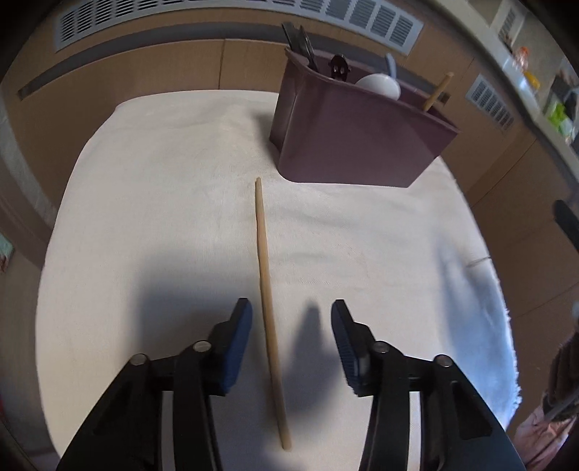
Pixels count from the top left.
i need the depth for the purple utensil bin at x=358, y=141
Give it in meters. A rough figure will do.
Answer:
~0.17 m
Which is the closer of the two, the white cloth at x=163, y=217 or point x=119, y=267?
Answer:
point x=119, y=267
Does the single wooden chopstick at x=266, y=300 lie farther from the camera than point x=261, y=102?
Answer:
nope
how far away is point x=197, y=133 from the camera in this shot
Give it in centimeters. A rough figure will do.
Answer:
~21 cm
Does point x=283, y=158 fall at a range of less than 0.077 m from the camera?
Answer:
nope
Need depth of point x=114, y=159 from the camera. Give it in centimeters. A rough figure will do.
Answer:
~17 cm
